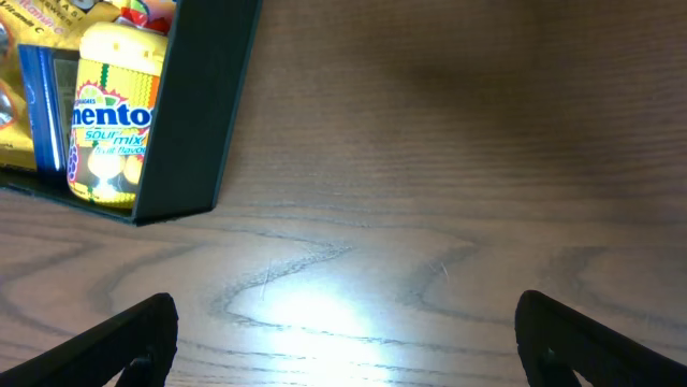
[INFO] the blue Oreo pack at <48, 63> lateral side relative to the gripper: left
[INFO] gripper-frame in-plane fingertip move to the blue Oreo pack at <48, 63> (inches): 6.4 left; 2.2 up
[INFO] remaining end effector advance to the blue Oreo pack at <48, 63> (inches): 5.1
